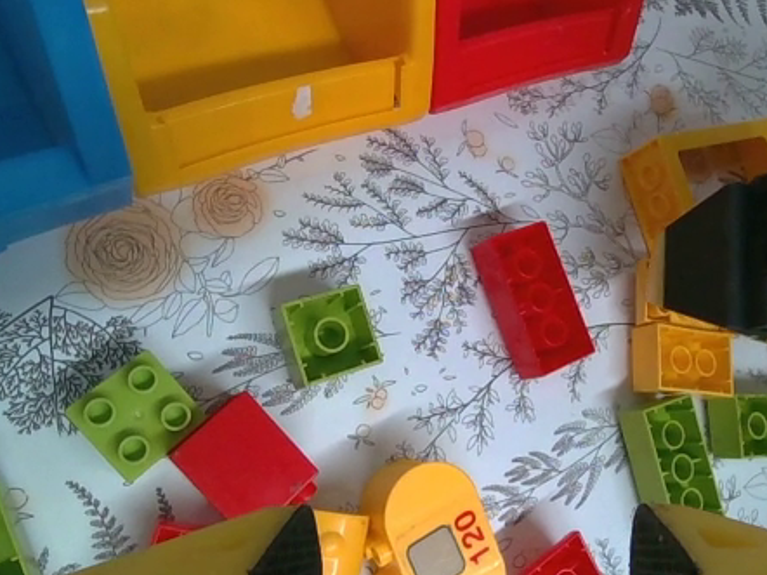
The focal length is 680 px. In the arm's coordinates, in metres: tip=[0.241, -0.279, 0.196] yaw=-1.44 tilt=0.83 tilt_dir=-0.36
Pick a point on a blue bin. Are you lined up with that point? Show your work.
Blue bin: at (11, 136)
Going straight down, the gripper lands at: (269, 500)
Gap right in the picture ≈ -0.093 m
Gap up in the picture ≈ 0.123 m
Picture right, in the arm's axes = (cos(yaw), sin(yaw)) = (cos(-1.44), sin(-1.44)) = (0.130, -0.991)
Picture up, in the arm's axes = (-sin(yaw), cos(yaw)) = (0.991, 0.130)
Move = gap right · picture right + gap up · picture up = -0.093 · (0.130, -0.991) + 0.123 · (0.991, 0.130) = (0.110, 0.108) m
Target = tip + move = (0.241, -0.279) + (0.110, 0.108) = (0.351, -0.171) m
Length of the move = √(0.110² + 0.108²) = 0.154 m
Lined up (within 0.02 m)? 0.154 ≥ 0.02, so no
